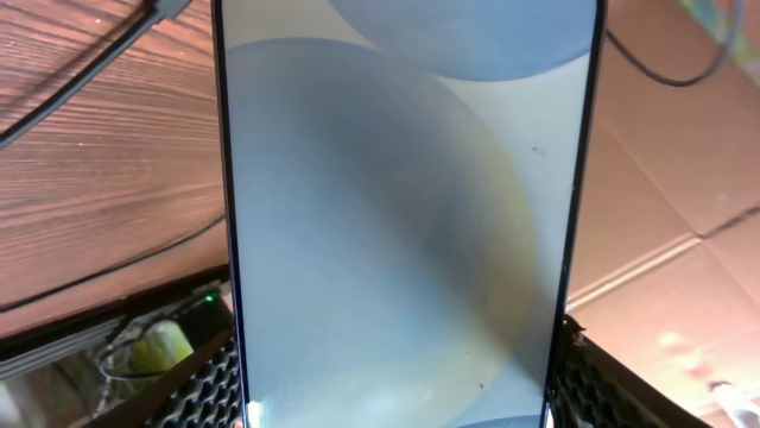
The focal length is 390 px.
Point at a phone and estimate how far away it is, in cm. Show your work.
Location: (392, 238)
Endpoints: (229, 213), (577, 213)
Size in the image = 577 - 229 = 348 px
Real size: about 7.2 cm
Depth = focal length * real size / size in the image = 390 * 7.2 / 348 = 8.1 cm
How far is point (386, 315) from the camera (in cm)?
8.4
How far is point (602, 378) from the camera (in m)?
0.073
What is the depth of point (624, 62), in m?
0.730
